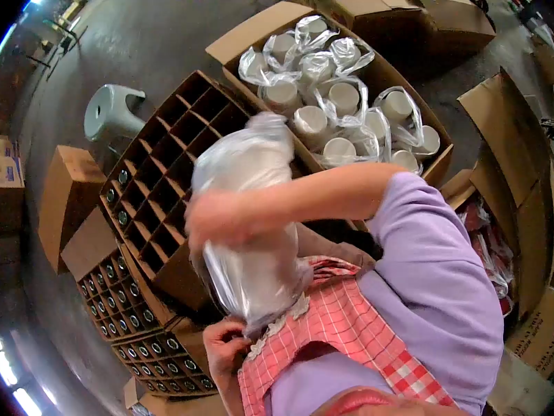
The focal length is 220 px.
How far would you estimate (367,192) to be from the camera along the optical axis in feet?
0.830

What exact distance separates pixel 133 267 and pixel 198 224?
2.105ft

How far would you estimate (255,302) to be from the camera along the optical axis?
0.288 metres

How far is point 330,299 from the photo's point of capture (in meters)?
0.261

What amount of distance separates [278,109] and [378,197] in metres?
0.448

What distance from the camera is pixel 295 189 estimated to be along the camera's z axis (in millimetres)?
247

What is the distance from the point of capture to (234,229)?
0.856 feet

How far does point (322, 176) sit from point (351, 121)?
1.135 feet

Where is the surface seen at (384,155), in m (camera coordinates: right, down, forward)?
(0.300, -0.148, 0.537)

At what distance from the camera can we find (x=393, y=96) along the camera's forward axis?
53.2cm

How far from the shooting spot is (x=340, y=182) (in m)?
0.249

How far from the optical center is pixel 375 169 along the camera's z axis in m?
0.257

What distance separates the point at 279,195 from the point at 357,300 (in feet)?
0.509

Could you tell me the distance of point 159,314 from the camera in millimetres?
685

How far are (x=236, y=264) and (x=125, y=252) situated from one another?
650mm

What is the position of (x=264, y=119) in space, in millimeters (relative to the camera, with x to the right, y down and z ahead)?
(-19, -128, 294)

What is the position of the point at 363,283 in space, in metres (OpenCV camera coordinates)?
(0.110, 0.096, 0.248)
